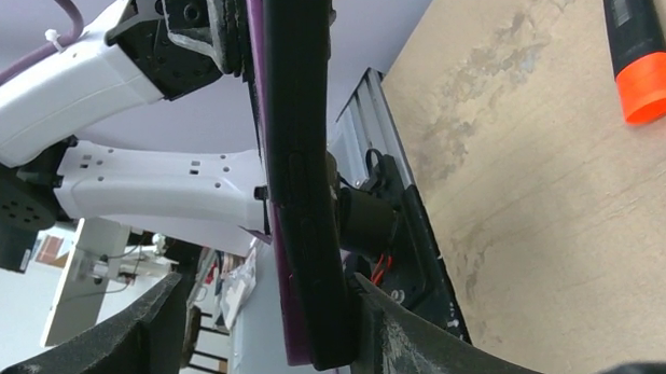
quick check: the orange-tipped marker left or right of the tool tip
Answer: right
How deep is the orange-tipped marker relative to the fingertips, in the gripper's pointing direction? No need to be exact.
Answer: approx. 16cm
